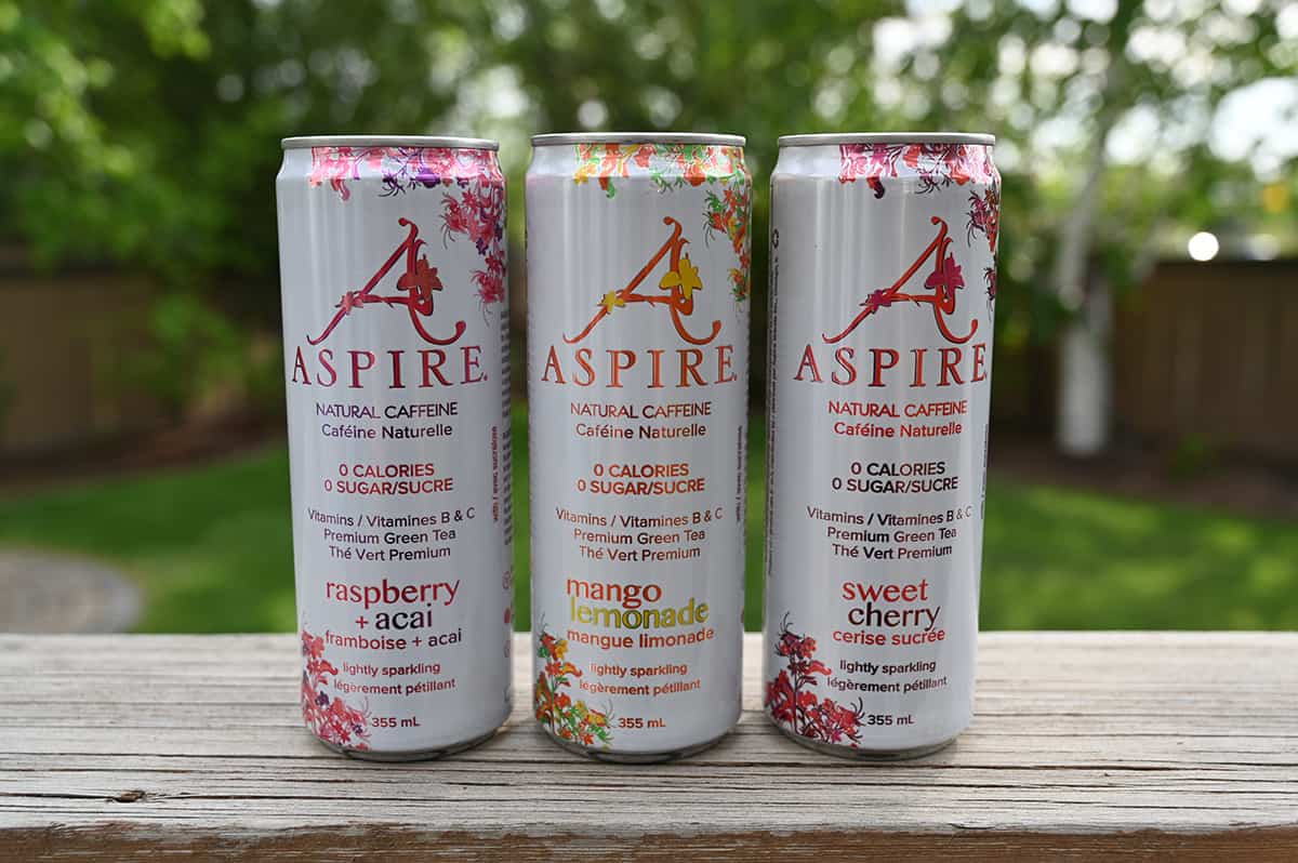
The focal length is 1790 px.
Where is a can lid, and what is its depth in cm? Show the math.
Position in the image: (388, 141)
Endpoints: (279, 143), (498, 143)
Span in the image = 498 - 279 = 219 px
Real span ≈ 5.3 cm
Depth = focal length × real span / span in the image = 1790 × 5.3 / 219 = 43.3 cm
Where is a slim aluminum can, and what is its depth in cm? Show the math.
Position in the image: (636, 440)
Endpoints: (636, 134), (636, 757)
Span in the image = 757 - 134 = 623 px
Real span ≈ 15.6 cm
Depth = focal length × real span / span in the image = 1790 × 15.6 / 623 = 44.8 cm
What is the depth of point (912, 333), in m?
0.441
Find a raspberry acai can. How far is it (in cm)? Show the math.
Position in the image: (400, 437)
Endpoints: (389, 142), (405, 759)
Span in the image = √((405 - 389)² + (759 - 142)²) = 617 px
Real span ≈ 15.6 cm
Depth = focal length × real span / span in the image = 1790 × 15.6 / 617 = 45.3 cm
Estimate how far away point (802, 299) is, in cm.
45.1
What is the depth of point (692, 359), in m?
0.442
